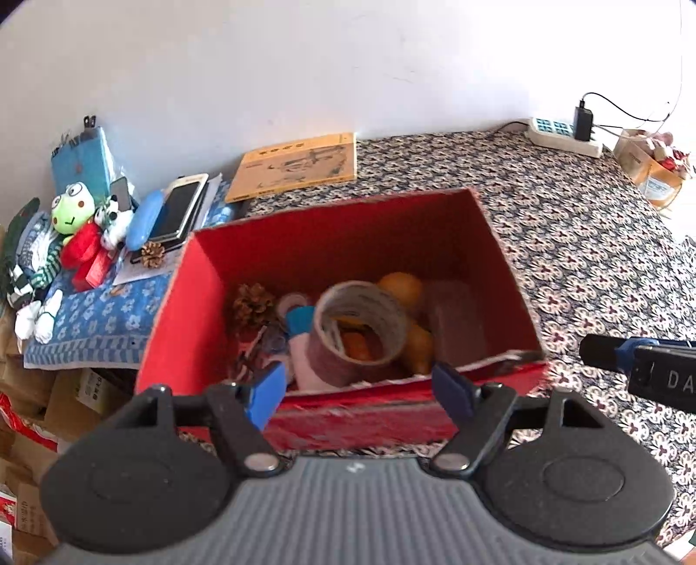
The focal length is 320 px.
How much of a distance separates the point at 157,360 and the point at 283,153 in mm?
526

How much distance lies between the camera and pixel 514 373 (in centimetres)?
17.1

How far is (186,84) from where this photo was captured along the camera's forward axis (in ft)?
1.68

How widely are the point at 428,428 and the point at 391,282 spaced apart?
0.15 metres

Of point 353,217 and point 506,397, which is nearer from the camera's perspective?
point 506,397

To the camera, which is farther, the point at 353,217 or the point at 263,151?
the point at 263,151

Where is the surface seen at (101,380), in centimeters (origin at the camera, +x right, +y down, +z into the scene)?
(-99.6, 35.4, 91.6)

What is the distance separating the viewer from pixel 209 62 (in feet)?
1.60

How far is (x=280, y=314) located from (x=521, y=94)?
2.151 ft

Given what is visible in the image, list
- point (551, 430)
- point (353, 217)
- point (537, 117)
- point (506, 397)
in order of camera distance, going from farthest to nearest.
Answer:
1. point (537, 117)
2. point (353, 217)
3. point (506, 397)
4. point (551, 430)

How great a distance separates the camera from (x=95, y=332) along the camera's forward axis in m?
0.43

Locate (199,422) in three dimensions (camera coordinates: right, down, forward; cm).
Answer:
(-4.9, 4.1, 8.5)

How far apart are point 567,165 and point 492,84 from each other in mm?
229

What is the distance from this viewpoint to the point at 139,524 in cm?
3.4

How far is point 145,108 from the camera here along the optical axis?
0.53 metres

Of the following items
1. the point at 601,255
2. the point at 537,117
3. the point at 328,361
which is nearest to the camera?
the point at 328,361

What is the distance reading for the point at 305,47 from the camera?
486 mm

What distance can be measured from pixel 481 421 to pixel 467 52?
0.68 metres

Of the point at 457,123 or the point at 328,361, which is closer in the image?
the point at 328,361

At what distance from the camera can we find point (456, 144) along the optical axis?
0.58 m

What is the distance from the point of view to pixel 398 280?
0.32 m

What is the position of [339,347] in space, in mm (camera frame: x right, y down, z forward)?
(-19, 56, 312)

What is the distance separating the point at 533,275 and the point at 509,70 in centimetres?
46.7
